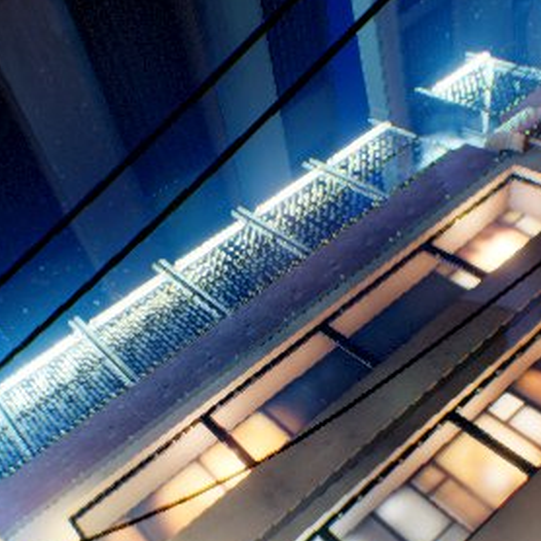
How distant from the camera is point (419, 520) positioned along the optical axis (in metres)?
9.31

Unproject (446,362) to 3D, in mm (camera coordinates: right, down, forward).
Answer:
(2893, 1580, 10258)

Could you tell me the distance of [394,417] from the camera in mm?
9633

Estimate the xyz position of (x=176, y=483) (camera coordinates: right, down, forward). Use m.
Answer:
(-1.69, 3.82, 10.57)

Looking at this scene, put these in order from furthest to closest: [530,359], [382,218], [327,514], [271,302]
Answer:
[382,218] > [271,302] > [530,359] > [327,514]

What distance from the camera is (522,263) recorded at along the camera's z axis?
11.6 meters

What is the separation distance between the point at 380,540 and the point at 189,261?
716 cm

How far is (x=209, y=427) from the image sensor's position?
10356mm

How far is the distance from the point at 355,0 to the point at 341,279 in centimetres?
2161

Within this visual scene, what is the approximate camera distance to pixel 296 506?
28.7ft

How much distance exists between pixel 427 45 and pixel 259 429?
25.2 m

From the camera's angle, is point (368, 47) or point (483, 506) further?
point (368, 47)

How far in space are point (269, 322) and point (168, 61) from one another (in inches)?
605

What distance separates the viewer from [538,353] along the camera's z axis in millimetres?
11238

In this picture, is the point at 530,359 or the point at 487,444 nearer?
the point at 487,444

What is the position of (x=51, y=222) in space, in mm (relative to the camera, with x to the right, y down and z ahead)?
(-8129, -1596, 23461)

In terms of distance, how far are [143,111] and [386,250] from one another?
14494mm

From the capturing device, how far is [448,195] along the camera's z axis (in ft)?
44.5

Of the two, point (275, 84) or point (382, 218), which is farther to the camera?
point (275, 84)

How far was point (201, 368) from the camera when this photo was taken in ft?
36.7

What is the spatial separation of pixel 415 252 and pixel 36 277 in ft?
52.4

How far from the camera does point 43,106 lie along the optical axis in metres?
20.1

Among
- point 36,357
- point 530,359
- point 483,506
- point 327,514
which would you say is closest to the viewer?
point 327,514
